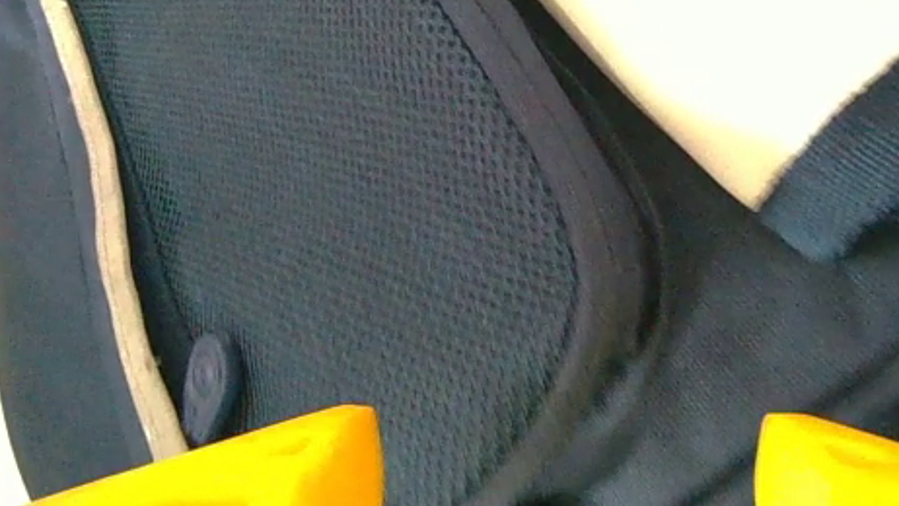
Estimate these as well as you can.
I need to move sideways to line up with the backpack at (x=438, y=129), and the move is 2 cm to the left.
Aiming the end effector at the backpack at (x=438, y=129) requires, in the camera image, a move up.
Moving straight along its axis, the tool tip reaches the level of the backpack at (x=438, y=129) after 4 cm.
